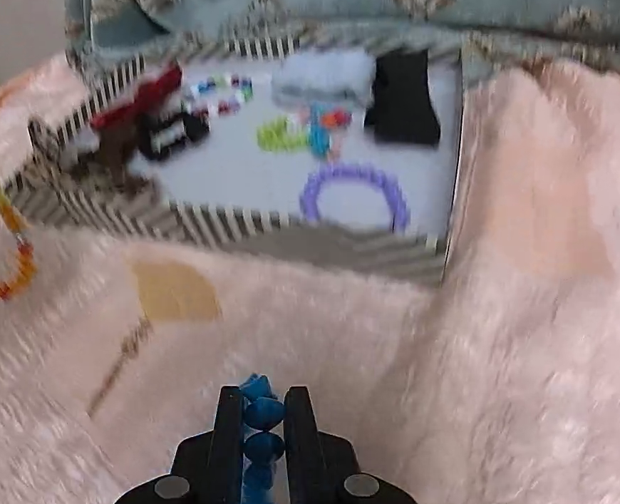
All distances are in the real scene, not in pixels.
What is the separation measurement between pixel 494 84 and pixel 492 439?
28.8 cm

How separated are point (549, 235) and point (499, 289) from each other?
0.202 feet

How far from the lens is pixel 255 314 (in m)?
0.222

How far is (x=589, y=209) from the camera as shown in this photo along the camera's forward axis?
0.789 ft

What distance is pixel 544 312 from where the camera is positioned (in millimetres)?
191

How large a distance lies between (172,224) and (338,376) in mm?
132

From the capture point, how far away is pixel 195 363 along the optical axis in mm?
203

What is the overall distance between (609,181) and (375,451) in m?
0.238

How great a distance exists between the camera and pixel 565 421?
0.156 m

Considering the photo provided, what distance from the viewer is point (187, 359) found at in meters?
0.206

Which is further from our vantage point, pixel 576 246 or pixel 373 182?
pixel 373 182

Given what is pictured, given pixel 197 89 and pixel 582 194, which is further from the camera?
pixel 197 89

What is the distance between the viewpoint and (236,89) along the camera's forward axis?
1.272ft

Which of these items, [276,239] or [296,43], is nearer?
[276,239]

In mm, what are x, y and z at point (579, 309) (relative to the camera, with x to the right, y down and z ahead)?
(134, 25, 186)

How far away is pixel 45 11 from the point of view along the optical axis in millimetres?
560

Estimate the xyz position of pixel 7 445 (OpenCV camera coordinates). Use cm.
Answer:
(-16.0, 10.2, 17.7)

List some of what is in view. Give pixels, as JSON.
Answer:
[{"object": "blue spiral band", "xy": [261, 450]}]
